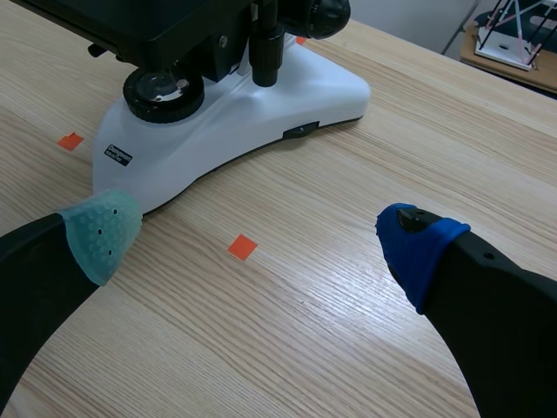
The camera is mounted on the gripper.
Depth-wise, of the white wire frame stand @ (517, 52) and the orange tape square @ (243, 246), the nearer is the orange tape square.
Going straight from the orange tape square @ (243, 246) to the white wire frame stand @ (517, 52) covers 116 cm.
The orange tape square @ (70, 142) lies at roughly 34 cm from the camera.
